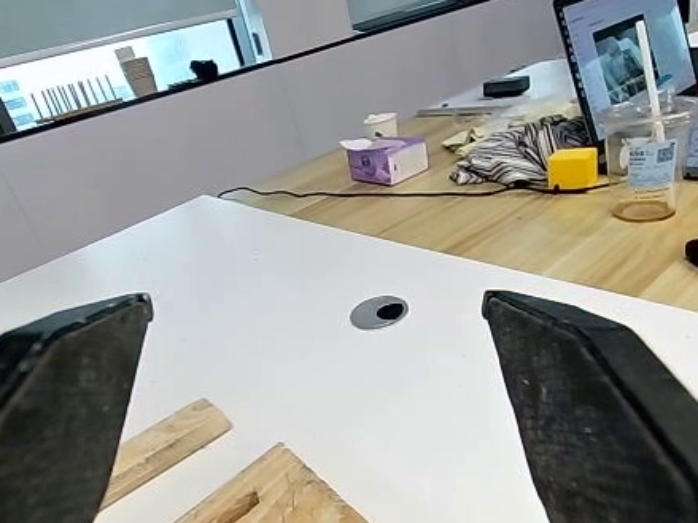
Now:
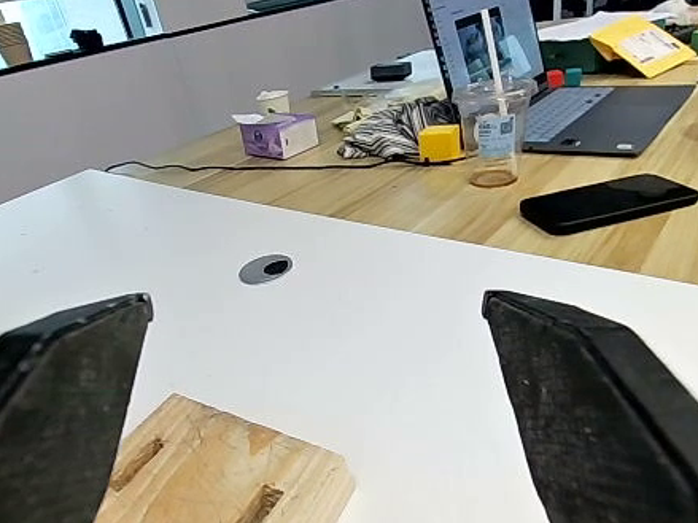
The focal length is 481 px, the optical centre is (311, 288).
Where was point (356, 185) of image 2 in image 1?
[474, 215]
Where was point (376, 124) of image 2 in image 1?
[494, 147]
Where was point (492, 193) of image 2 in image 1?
[643, 229]
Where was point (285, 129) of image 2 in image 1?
[394, 154]
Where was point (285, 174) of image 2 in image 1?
[393, 201]
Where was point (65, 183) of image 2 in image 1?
[182, 209]
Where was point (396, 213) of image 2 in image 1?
[524, 250]
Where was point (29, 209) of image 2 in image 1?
[148, 234]
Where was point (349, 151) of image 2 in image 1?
[463, 177]
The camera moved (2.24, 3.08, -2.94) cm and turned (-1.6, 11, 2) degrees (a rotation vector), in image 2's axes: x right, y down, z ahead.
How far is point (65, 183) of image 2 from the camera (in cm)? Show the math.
In image 1: (182, 209)
Lens distortion: small
Without the rotation = (182, 209) rotated by (1.6, -11, -2) degrees = (72, 195)
Disparity in y = 195 - 183 = 12 px
Pixels from centre = 195 - 288 = -93 px
Depth = (focal length × move down - pixels from centre × move ahead) / disparity = (481 × 3.08 - (-93) × (-2.94)) / 12 = (1481.48 - 273.42) / 12 = 1208.06 / 12 = 100.7 cm
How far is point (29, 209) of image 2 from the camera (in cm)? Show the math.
In image 1: (148, 234)
Lens distortion: small
Without the rotation = (148, 234) rotated by (1.6, -11, -2) degrees = (33, 223)
Disparity in y = 223 - 209 = 14 px
Pixels from centre = 223 - 288 = -65 px
Depth = (focal length × move down - pixels from centre × move ahead) / disparity = (481 × 3.08 - (-65) × (-2.94)) / 14 = (1481.48 - 191.1) / 14 = 1290.38 / 14 = 92.2 cm
